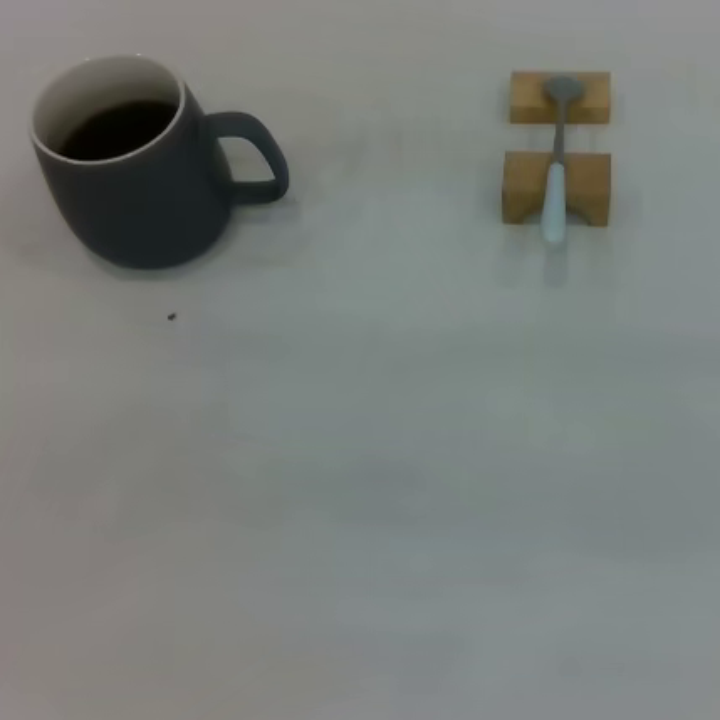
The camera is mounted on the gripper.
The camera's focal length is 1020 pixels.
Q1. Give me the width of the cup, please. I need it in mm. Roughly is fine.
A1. 95

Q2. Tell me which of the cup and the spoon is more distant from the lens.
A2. spoon

